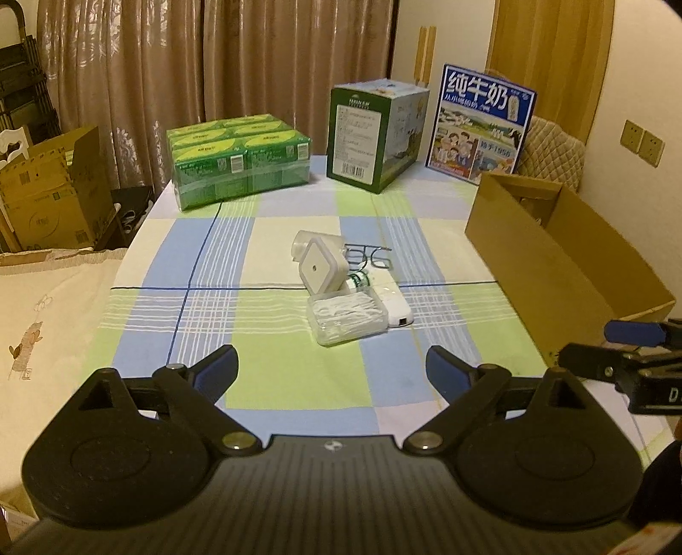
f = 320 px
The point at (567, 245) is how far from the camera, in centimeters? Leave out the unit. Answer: 50.2
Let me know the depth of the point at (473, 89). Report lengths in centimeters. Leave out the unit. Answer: 58.9
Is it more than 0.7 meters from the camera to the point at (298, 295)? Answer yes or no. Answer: No.
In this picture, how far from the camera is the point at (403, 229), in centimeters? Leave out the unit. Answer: 54.2
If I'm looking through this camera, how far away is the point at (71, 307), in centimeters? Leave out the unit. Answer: 65.6
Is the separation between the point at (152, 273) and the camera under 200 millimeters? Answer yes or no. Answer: No.
